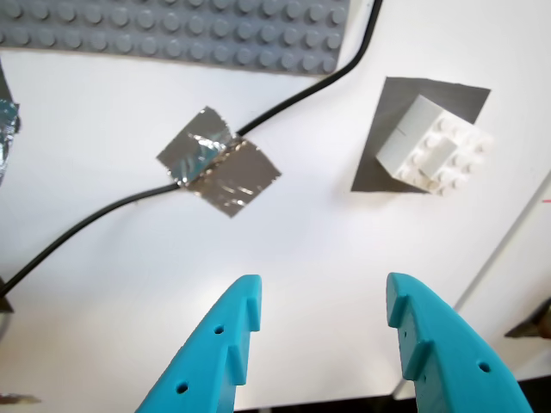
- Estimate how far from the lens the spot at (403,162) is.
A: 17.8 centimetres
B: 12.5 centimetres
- B
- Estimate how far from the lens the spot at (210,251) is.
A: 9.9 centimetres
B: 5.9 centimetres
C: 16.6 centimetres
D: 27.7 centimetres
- C
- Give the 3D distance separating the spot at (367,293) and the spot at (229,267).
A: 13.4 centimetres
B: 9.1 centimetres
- B
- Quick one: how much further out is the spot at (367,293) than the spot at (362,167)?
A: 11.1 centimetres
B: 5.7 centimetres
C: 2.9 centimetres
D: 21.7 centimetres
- B
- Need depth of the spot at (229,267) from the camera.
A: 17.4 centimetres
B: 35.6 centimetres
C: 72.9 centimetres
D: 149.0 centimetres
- A
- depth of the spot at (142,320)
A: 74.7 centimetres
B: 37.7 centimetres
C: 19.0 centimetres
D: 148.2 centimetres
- C
